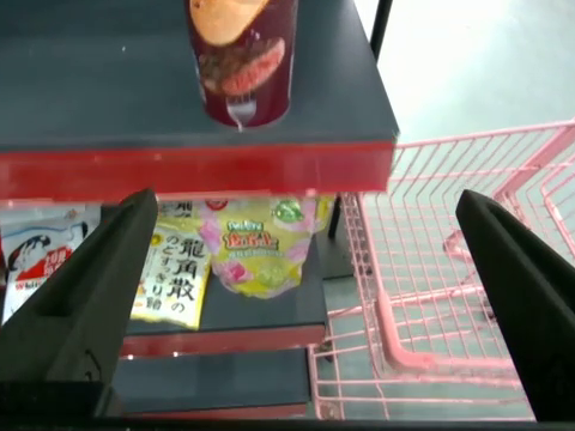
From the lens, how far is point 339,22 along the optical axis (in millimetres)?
365

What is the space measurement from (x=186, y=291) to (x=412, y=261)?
859 millimetres

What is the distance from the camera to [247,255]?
584 millimetres

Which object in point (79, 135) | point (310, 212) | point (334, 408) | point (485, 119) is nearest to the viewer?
point (79, 135)

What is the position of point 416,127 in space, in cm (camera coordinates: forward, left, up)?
(175.1, -56.6, 38.6)

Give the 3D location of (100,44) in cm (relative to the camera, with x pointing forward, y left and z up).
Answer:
(33.9, 16.4, 15.0)

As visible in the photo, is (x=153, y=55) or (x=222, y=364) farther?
(x=222, y=364)

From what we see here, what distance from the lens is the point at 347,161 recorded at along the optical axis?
28.5 centimetres

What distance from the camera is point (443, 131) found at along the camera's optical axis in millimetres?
1741

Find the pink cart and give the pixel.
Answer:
(421, 228)

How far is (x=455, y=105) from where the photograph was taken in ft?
6.022

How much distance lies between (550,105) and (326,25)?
196.0cm

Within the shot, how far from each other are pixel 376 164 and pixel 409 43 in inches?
81.34

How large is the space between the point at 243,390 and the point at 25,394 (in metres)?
0.972

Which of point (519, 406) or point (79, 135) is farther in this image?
point (519, 406)

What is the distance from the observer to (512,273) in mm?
100

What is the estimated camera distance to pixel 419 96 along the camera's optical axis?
185.7 cm

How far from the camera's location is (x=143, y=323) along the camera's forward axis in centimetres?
62.2

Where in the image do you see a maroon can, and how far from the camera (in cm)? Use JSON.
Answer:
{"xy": [240, 60], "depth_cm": 22.9}
